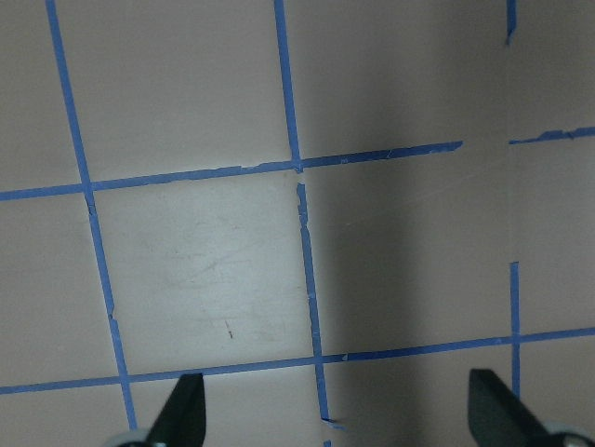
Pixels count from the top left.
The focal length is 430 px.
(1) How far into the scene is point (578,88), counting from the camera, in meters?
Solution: The distance between the lens and point (578,88) is 0.472 meters.
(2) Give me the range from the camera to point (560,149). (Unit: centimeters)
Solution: The camera is separated from point (560,149) by 48.4 centimeters.
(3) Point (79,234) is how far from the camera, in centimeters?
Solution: From the lens, point (79,234) is about 50.2 centimeters away.
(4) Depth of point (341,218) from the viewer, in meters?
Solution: Looking through the camera, point (341,218) is about 0.499 meters away.
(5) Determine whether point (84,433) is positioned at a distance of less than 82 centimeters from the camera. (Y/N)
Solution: Y
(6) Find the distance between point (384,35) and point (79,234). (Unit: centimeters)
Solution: Point (79,234) lies at a distance from point (384,35) of about 40.9 centimeters.
